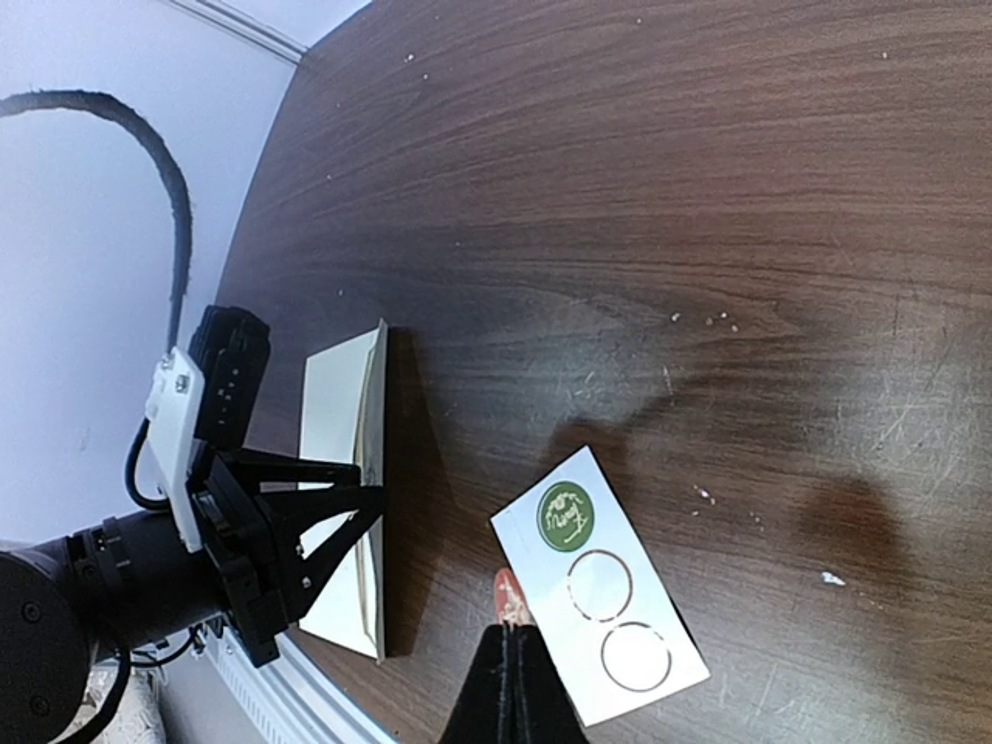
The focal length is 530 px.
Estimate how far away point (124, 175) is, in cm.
57.6
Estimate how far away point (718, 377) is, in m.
0.20
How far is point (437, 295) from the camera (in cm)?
32.4
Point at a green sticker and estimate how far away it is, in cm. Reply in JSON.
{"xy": [566, 518], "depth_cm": 23.3}
